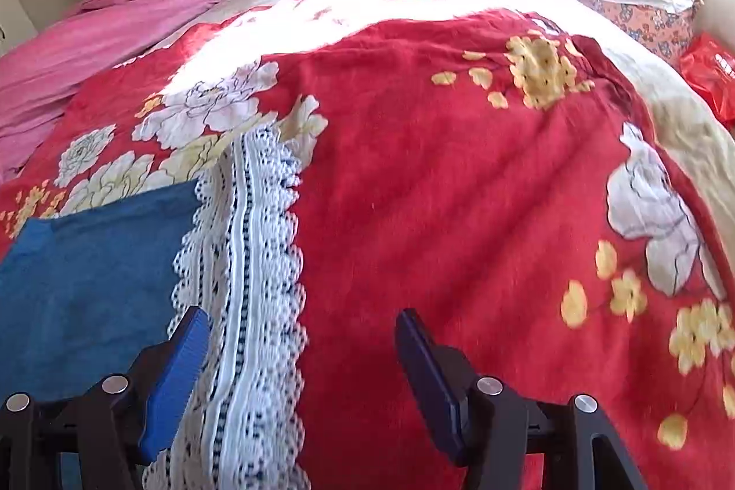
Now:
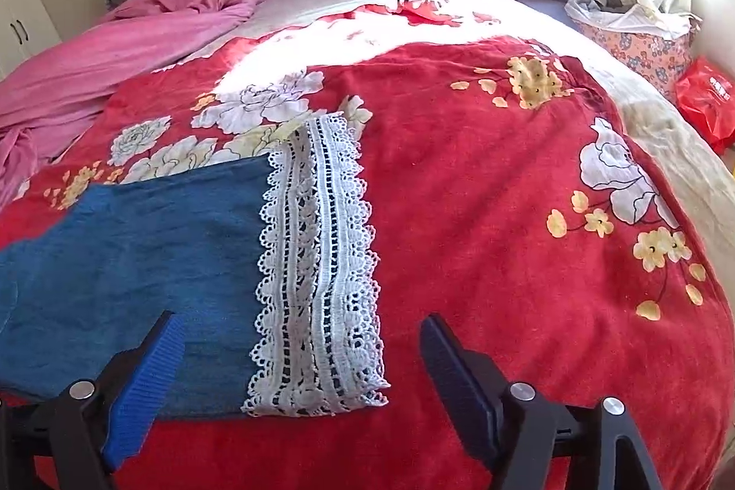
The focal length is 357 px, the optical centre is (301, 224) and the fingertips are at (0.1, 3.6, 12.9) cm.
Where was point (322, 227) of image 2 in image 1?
[231, 294]
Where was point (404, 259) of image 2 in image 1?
[346, 352]
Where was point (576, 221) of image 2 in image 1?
[599, 294]
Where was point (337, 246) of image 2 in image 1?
[246, 326]
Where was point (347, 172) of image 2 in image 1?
[269, 209]
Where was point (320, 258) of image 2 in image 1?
[224, 343]
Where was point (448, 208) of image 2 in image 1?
[418, 282]
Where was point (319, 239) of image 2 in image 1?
[226, 312]
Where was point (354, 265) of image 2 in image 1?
[264, 360]
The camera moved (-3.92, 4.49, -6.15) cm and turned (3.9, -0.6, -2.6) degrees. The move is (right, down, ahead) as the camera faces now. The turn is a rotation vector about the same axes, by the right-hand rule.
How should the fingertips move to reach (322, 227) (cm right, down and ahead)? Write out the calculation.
In image 1: (231, 294)
Lens distortion: small
Without the rotation = (231, 294) rotated by (-3.9, 0.6, 2.6) degrees = (230, 316)
Disparity in x = 230 - 322 = -92 px
Pixels from centre = 230 - 301 = -71 px
Depth = (focal length * move right - pixels from centre * move ahead) / disparity = (357 * (-3.92) - (-71) * (-6.15)) / (-92) = (-1399.44 - 436.65) / (-92) = -1836.09 / (-92) = 20.0 cm
Right of the camera = (x - centre x) * depth / focal length = (322 - 301) * 20.0 / 357 = 1.2 cm
Down from the camera = (y - centre y) * depth / focal length = (227 - 224) * 20.0 / 357 = 0.2 cm
Offset = (right, down, depth) - fingertips = (1.2, 0.2, 20.0) - (0.1, 3.6, 12.9) = (1.1, -3.4, 7.1) cm
Between the fingers? no
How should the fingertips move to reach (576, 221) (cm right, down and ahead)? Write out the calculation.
In image 1: (599, 294)
Lens distortion: too large to triangulate
Depth by eye ≈ 16.5 cm
Right of the camera ≈ 16.3 cm
Down from the camera ≈ -0.2 cm
Offset = (right, down, depth) - fingertips = (16.3, -0.2, 16.5) - (0.1, 3.6, 12.9) = (16.2, -3.8, 3.6) cm
Between the fingers? no
